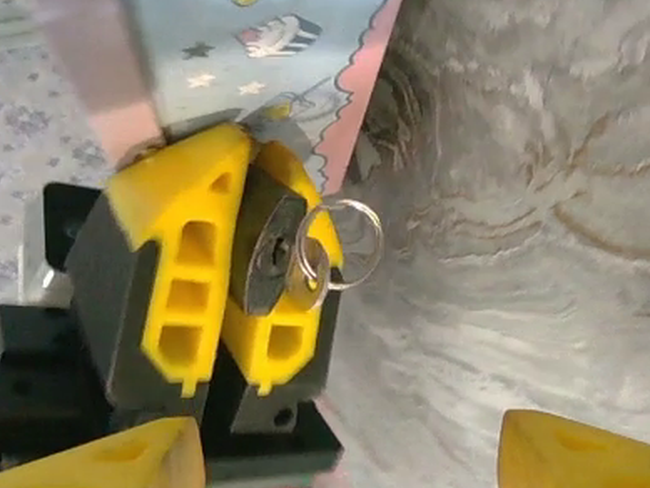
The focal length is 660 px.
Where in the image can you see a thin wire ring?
[346, 246]

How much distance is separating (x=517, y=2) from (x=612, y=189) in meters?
0.046

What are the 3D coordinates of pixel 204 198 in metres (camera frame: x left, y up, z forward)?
(0.027, 0.011, 0.149)

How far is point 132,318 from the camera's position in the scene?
0.145 meters

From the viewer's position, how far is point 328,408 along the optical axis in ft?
1.336

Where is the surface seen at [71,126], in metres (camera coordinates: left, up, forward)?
(0.304, 0.142, 0.781)

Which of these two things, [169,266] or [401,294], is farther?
[401,294]

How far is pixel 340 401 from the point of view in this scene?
37.7cm

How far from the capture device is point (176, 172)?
0.156 meters

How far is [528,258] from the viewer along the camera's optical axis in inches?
6.34

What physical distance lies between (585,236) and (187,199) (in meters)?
0.088

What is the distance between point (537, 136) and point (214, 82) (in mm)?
74

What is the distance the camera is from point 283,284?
143 mm

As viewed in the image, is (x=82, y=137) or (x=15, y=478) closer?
(x=15, y=478)

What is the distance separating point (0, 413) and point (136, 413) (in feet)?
0.141

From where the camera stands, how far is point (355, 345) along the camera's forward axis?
31.9cm

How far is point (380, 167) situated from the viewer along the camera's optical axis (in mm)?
232

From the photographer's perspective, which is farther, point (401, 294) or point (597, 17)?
point (401, 294)
